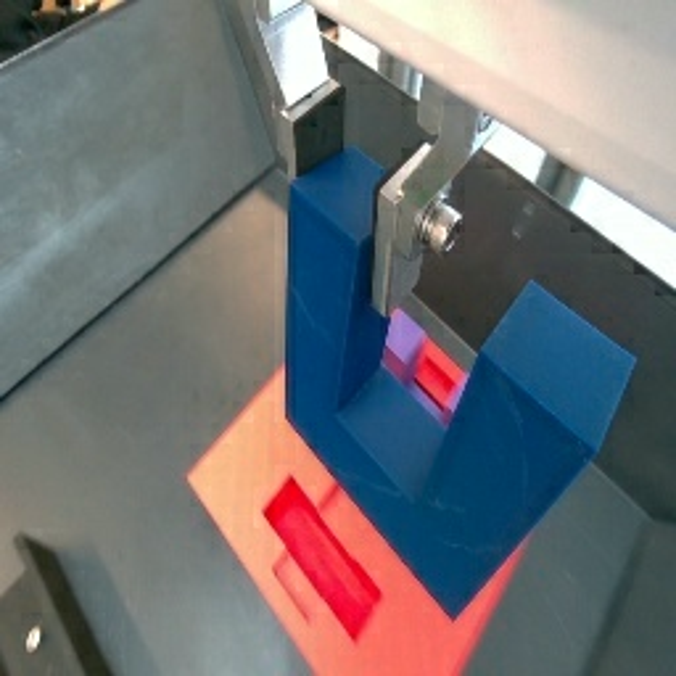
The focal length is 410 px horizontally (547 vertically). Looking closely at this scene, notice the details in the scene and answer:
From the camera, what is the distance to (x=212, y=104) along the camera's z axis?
21.17 inches

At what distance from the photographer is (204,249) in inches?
20.63

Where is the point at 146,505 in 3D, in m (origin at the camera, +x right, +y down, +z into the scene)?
(-0.177, 0.121, 0.394)

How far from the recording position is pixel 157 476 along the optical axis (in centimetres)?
40.5

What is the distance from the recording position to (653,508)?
384 mm

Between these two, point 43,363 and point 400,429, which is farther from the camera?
point 43,363

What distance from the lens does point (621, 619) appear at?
1.154 feet

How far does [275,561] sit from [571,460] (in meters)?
0.275

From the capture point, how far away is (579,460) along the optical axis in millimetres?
91

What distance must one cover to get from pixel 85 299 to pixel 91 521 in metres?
0.191

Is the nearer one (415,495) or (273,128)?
(415,495)

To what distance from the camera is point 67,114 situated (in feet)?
1.497

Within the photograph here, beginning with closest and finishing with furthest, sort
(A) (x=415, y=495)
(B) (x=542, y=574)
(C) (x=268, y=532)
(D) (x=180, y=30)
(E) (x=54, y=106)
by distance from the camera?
1. (A) (x=415, y=495)
2. (C) (x=268, y=532)
3. (B) (x=542, y=574)
4. (E) (x=54, y=106)
5. (D) (x=180, y=30)

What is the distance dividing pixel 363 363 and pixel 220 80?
489mm

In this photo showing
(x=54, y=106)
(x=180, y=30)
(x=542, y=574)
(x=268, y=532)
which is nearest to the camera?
(x=268, y=532)

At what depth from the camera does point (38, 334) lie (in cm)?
44.7

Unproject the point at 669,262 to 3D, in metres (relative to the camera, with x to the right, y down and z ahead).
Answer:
(0.310, -0.051, 0.374)

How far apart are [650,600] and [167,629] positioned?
0.412 metres

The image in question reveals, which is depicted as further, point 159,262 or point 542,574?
point 159,262

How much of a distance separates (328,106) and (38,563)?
36.9 centimetres

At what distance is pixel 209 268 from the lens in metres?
0.512

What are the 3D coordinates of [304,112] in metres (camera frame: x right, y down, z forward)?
(-0.008, -0.051, 0.123)

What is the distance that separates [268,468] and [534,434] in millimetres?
283
